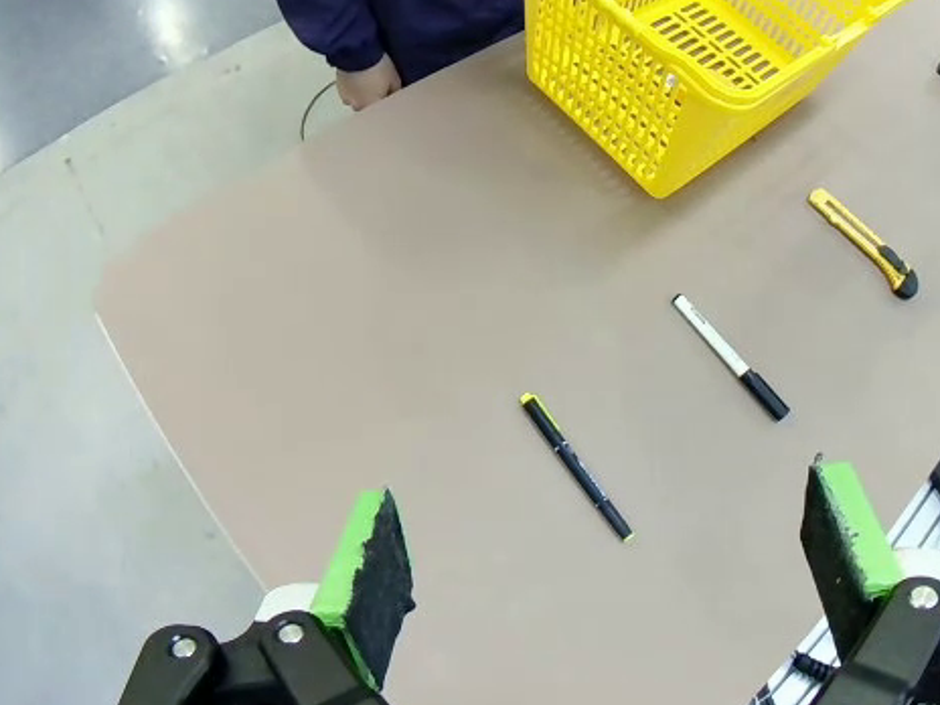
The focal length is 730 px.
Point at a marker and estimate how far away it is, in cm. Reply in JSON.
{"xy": [752, 381], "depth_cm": 58.8}
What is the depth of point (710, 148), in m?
0.614
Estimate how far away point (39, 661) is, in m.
1.042
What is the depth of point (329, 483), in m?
0.495
